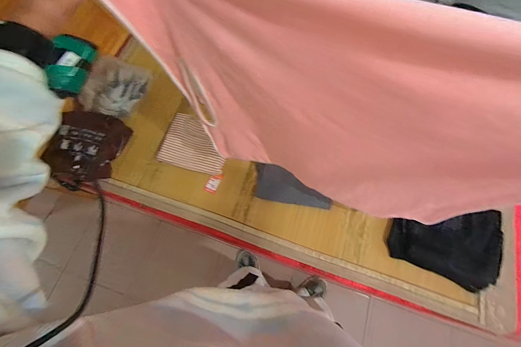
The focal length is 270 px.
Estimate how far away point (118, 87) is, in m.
1.181
